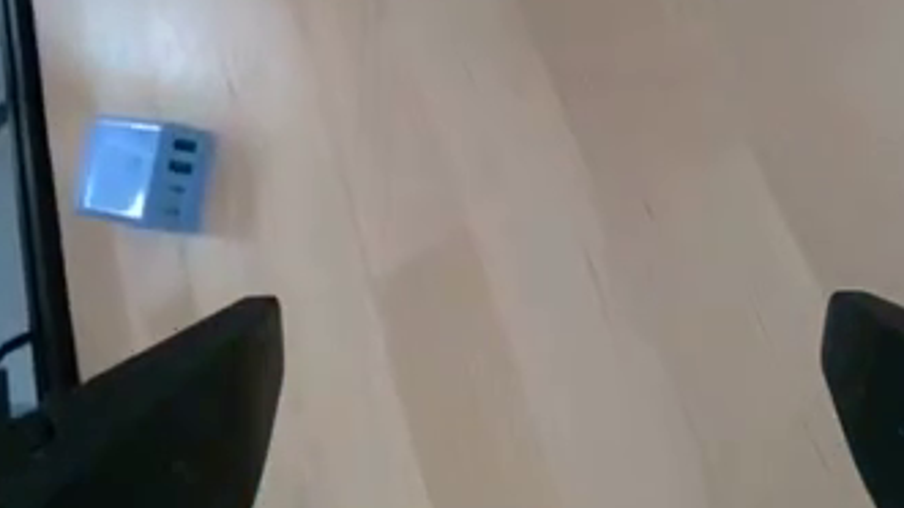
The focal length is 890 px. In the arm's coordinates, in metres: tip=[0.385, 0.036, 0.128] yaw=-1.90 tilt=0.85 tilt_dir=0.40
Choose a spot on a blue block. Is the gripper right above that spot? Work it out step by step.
Blue block: at (146, 157)
Going straight down, the gripper lands at: (867, 365)
Error right in the picture ≈ -0.269 m
Error up in the picture ≈ 0.090 m
Picture right, in the arm's axes = (cos(yaw), sin(yaw)) = (cos(-1.90), sin(-1.90)) = (-0.323, -0.946)
Picture up, in the arm's axes = (-sin(yaw), cos(yaw)) = (0.946, -0.323)
Move = error right × picture right + error up × picture up = -0.269 × (-0.323, -0.946) + 0.090 × (0.946, -0.323) = (0.172, 0.225) m
New position = tip + move = (0.385, 0.036) + (0.172, 0.225) = (0.557, 0.261) m
Distance to move = √(0.172² + 0.225²) = 0.283 m
Lined up (within 0.02 m)? 0.283 ≥ 0.02, so no
